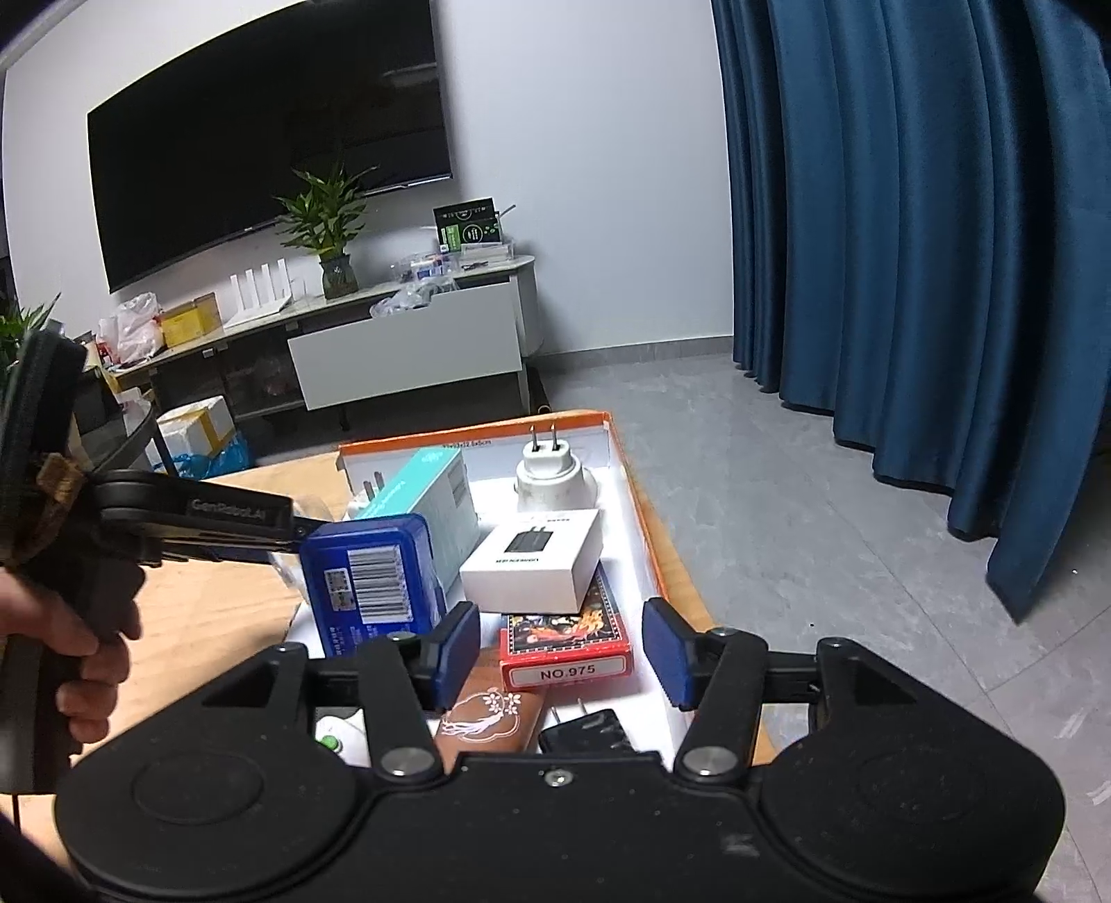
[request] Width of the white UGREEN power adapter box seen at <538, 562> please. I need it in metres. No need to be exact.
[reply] about 0.07 metres
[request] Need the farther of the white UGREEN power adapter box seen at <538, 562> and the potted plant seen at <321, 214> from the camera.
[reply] the potted plant
